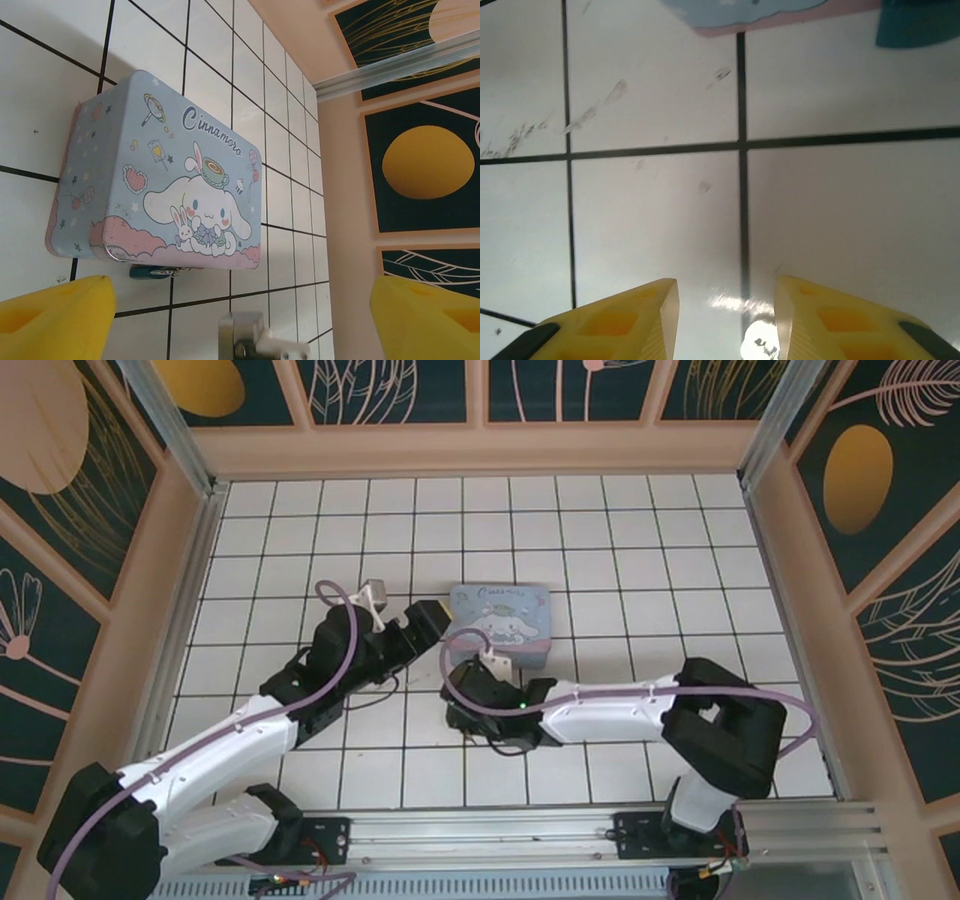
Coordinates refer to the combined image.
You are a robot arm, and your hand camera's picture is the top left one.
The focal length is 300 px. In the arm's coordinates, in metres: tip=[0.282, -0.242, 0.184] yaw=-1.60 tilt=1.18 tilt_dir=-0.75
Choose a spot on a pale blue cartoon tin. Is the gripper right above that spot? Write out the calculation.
Pale blue cartoon tin: pixel (165, 173)
Spot straight below the gripper: (5, 282)
Offset right in the picture ≈ 0.052 m
Offset up in the picture ≈ 0.073 m
Picture right, in the arm's axes = (cos(yaw), sin(yaw)) = (cos(-1.60), sin(-1.60)) = (-0.029, -1.000)
Picture up, in the arm's axes = (-sin(yaw), cos(yaw)) = (1.000, -0.029)
Move = offset right × picture right + offset up × picture up = 0.052 × (-0.029, -1.000) + 0.073 × (1.000, -0.029) = (0.071, -0.054) m
New position = tip + move = (0.282, -0.242) + (0.071, -0.054) = (0.353, -0.296) m
Length of the move = √(0.071² + (-0.054)²) = 0.089 m
Lined up (within 0.02 m)? 0.089 ≥ 0.02, so no
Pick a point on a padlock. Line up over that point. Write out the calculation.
Padlock: pixel (154, 272)
Spot straight below the gripper: (5, 282)
Offset right in the picture ≈ 0.091 m
Offset up in the picture ≈ 0.007 m
Picture right, in the arm's axes = (cos(yaw), sin(yaw)) = (cos(-1.60), sin(-1.60)) = (-0.029, -1.000)
Picture up, in the arm's axes = (-sin(yaw), cos(yaw)) = (1.000, -0.029)
Move = offset right × picture right + offset up × picture up = 0.091 × (-0.029, -1.000) + 0.007 × (1.000, -0.029) = (0.004, -0.091) m
New position = tip + move = (0.282, -0.242) + (0.004, -0.091) = (0.286, -0.333) m
Length of the move = √(0.004² + (-0.091)²) = 0.091 m
Lined up before the move (within 0.02 m)? 0.091 ≥ 0.02, so no
